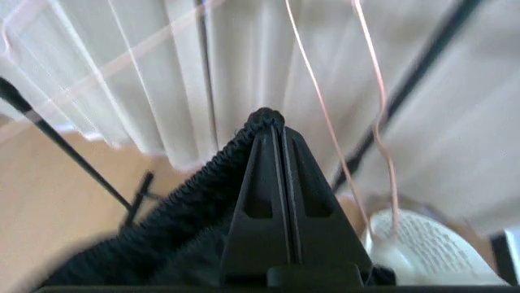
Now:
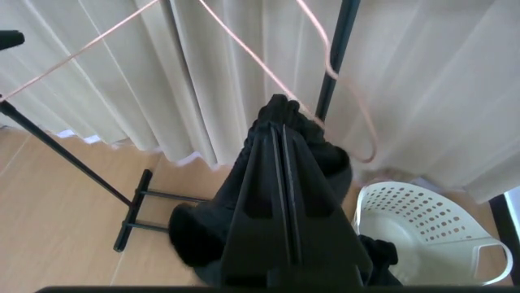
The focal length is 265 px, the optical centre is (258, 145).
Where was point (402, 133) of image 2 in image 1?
[417, 164]
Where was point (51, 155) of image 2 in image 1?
[49, 148]
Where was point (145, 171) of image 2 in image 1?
[147, 173]
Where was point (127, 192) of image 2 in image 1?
[126, 193]
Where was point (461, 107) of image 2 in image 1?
[481, 146]
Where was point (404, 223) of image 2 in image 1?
[408, 254]
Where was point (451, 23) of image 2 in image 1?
[489, 67]
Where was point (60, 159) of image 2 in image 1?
[59, 153]
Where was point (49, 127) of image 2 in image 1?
[50, 118]
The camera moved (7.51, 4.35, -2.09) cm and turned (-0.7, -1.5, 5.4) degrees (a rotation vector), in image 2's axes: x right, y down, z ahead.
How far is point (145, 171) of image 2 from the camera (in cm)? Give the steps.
Match in image 1: (147, 173)
Lens distortion: small
With the camera's turn undone = (147, 173) rotated by (0.7, 1.5, -5.4) degrees = (158, 179)
Parallax in x = 158 - 145 = 13 px
Pixels from centre = 158 - 258 = -100 px
Depth = (focal length * move right - pixels from centre * move ahead) / parallax = (265 * 7.51 - (-100) * (-2.09)) / 13 = (1990.15 - 209) / 13 = 1781.15 / 13 = 137.0 cm
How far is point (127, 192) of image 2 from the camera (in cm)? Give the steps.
Match in image 1: (126, 193)
Lens distortion: small
With the camera's turn undone = (126, 193) rotated by (0.7, 1.5, -5.4) degrees = (140, 201)
Parallax in x = 140 - 127 = 13 px
Pixels from centre = 140 - 258 = -118 px
Depth = (focal length * move right - pixels from centre * move ahead) / parallax = (265 * 7.51 - (-118) * (-2.09)) / 13 = (1990.15 - 246.62) / 13 = 1743.53 / 13 = 134.1 cm
